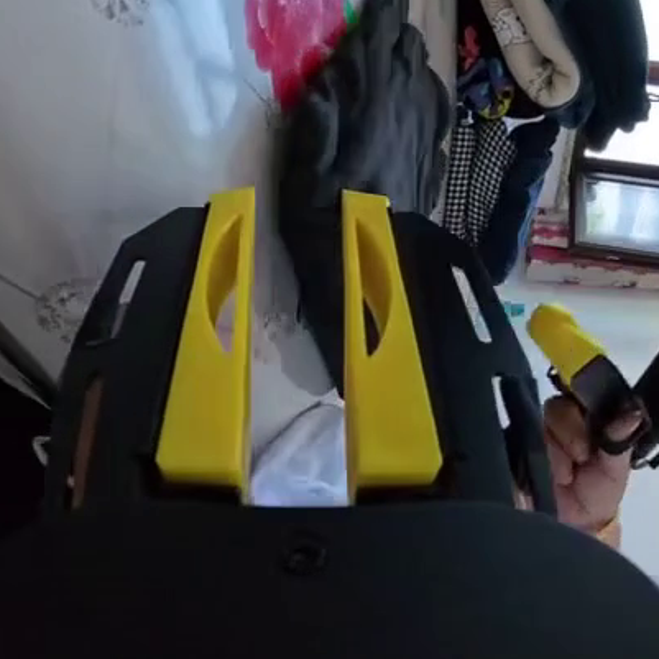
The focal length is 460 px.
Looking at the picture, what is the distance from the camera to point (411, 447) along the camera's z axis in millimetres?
73

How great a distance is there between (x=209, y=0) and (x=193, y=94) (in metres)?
0.040

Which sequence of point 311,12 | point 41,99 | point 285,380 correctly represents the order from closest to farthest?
point 41,99
point 311,12
point 285,380

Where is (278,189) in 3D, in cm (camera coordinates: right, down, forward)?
(-2.7, -7.3, 23.5)

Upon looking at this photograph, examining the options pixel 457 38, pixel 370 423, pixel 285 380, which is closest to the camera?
pixel 370 423

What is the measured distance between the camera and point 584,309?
2.159 meters

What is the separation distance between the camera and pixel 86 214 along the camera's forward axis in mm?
133

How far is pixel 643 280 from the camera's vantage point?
202.1 cm

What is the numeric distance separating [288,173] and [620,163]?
8.385ft

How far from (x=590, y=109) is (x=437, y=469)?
2.700 feet

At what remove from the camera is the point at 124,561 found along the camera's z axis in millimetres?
53

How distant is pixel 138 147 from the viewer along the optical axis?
0.463 ft

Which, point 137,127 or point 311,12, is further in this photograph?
point 311,12

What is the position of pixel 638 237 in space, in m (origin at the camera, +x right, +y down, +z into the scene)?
(1.613, -0.378, 2.075)

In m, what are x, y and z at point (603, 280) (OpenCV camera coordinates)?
(1.406, -0.178, 2.145)

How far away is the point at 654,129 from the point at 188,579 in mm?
2768

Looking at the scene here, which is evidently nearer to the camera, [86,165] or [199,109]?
[86,165]

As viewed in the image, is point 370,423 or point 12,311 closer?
point 370,423

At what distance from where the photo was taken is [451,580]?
5.4 centimetres

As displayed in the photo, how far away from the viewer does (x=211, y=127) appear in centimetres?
17.2

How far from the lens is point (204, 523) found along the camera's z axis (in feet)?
0.190

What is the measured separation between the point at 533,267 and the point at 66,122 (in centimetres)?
252.9

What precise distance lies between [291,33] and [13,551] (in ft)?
0.807
